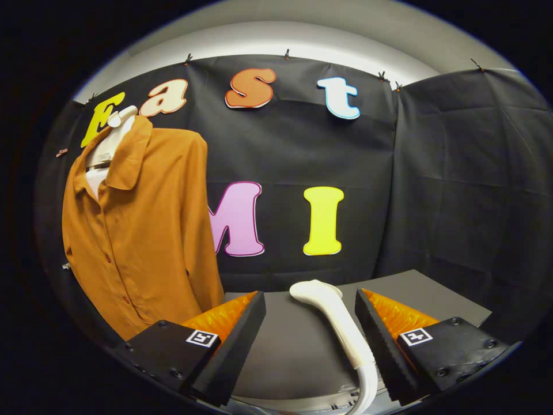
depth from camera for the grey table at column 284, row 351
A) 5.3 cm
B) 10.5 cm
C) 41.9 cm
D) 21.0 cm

D)

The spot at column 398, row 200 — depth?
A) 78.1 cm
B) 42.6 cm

A)

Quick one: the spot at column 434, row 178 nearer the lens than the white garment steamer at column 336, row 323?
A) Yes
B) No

B)

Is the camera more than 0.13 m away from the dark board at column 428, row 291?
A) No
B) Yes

B)

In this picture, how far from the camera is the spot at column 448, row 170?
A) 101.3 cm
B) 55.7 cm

B)

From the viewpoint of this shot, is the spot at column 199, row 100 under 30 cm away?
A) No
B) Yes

A)

